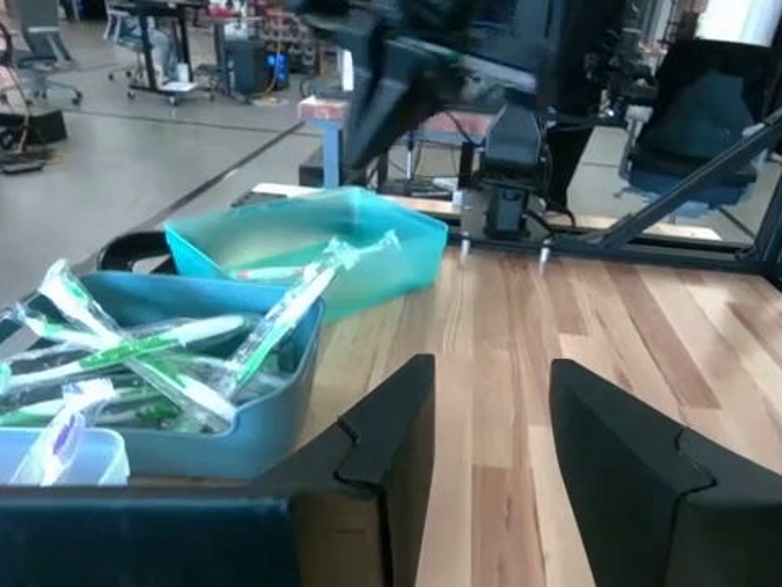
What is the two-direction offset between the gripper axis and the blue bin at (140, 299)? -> The gripper should go 25.6 centimetres to the left and 8.9 centimetres down.
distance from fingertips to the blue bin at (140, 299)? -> I'd put it at 40.3 centimetres.
